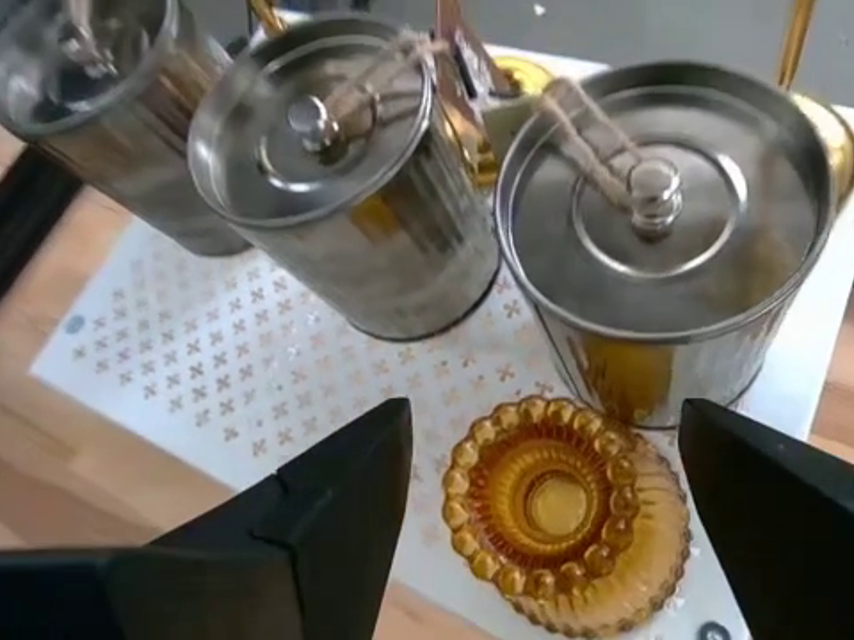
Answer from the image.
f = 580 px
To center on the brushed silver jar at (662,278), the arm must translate right.
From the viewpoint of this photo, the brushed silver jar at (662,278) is 129 mm away.
